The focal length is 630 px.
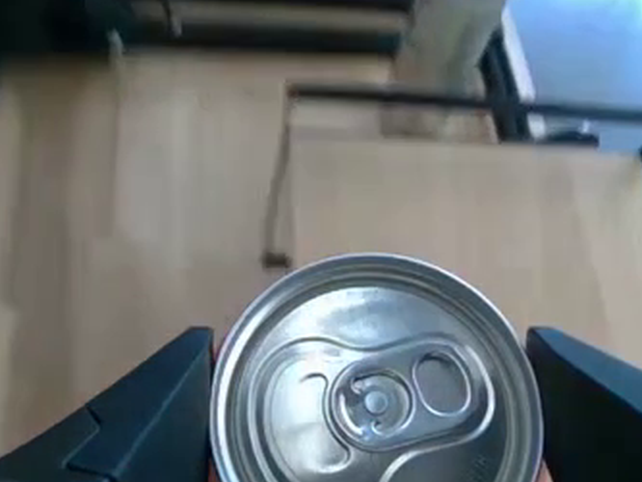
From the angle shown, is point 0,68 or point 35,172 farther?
point 35,172

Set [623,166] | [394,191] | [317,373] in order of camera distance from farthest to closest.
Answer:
[623,166] → [394,191] → [317,373]

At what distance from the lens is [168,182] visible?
457mm

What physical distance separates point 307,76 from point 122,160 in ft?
0.55

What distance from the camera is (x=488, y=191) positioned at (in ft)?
1.03

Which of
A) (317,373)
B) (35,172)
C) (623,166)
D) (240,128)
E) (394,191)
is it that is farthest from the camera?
(240,128)

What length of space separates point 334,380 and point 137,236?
1.183 feet

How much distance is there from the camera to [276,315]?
0.329 ft

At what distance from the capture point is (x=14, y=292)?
40.2cm

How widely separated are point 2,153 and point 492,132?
0.38m

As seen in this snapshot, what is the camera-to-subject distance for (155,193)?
451mm

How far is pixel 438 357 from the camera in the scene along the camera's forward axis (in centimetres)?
10.1

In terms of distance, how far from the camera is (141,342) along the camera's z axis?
400 millimetres

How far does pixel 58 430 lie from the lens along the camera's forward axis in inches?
2.62

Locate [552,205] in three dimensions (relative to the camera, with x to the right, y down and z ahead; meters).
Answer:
(0.119, -0.018, 0.318)

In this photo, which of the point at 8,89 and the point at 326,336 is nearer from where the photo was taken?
the point at 326,336

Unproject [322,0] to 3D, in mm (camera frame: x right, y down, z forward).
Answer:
(2, -208, 543)

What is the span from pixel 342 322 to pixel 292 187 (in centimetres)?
20.0

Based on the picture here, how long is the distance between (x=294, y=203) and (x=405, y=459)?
0.21 metres

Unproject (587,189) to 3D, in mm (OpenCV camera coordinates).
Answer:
(140, -27, 327)

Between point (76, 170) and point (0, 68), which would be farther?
point (76, 170)

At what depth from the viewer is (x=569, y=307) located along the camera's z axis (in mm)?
292
